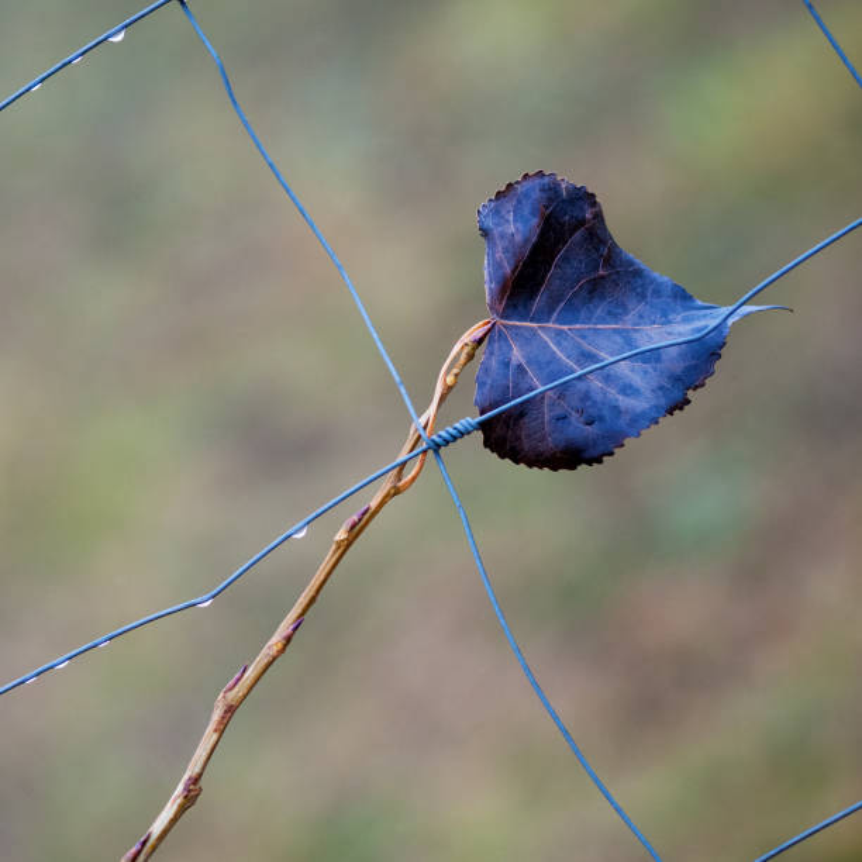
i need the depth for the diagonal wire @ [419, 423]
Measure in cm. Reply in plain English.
From the viewpoint of this photo, the diagonal wire @ [419, 423] is 39.6 centimeters away.
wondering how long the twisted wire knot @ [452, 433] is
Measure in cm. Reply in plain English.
The length of the twisted wire knot @ [452, 433] is about 1.4 centimeters.
